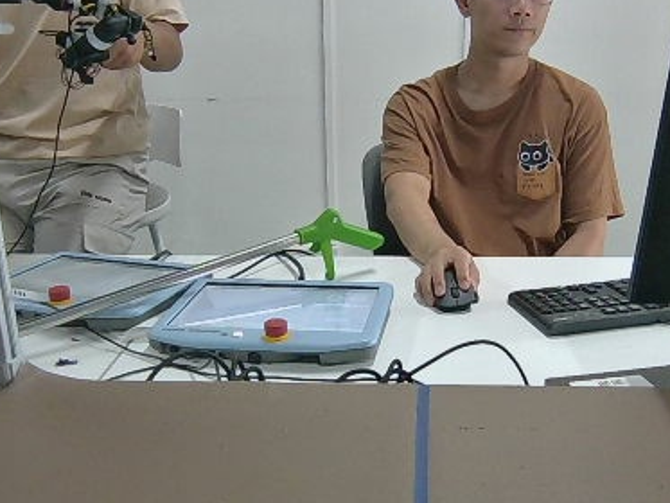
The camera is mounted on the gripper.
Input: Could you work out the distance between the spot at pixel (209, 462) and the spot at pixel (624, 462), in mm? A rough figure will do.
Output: Roughly 318 millimetres.
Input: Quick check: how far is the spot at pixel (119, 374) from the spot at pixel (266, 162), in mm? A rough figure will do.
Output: Best guess: 1687 millimetres.
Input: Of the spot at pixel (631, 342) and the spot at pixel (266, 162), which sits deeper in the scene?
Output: The spot at pixel (266, 162) is the more distant one.
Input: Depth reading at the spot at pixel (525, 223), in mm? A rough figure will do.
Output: 1669 millimetres or so.
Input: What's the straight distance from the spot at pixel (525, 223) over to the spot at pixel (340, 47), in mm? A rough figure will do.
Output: ~1095 millimetres
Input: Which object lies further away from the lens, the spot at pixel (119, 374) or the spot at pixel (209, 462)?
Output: The spot at pixel (119, 374), it's more distant.
